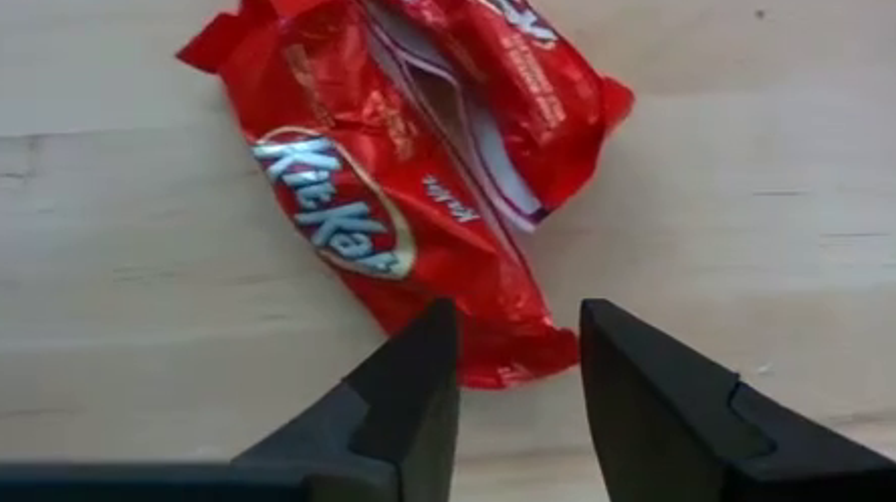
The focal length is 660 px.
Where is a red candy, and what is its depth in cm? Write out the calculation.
Position in the image: (378, 198)
Edge pixels: (304, 237), (443, 143)
Size in pixels = sqrt((443 - 304)^2 + (237 - 143)^2) = 168 px
Real size ≈ 3.1 cm
Depth = focal length * real size / size in pixels = 660 * 3.1 / 168 = 12.2 cm
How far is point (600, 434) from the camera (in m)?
0.094
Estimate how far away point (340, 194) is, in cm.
11.5
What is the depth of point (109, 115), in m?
0.129
